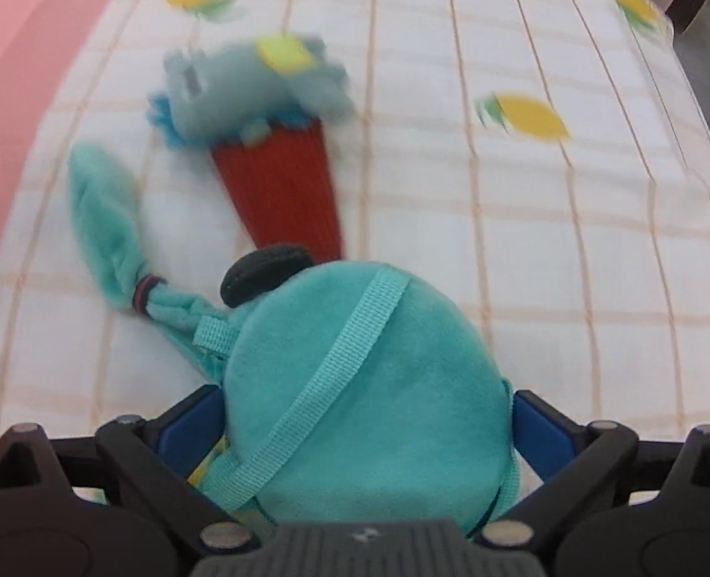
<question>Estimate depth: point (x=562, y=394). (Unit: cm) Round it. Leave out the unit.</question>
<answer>17</answer>
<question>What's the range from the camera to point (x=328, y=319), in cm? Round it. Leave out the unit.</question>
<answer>11</answer>
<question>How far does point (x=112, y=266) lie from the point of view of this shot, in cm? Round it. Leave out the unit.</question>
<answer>16</answer>
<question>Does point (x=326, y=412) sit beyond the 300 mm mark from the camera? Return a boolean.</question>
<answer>False</answer>
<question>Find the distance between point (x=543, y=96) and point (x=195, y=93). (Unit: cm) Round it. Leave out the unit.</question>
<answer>17</answer>
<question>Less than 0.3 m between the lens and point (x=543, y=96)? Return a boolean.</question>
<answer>True</answer>
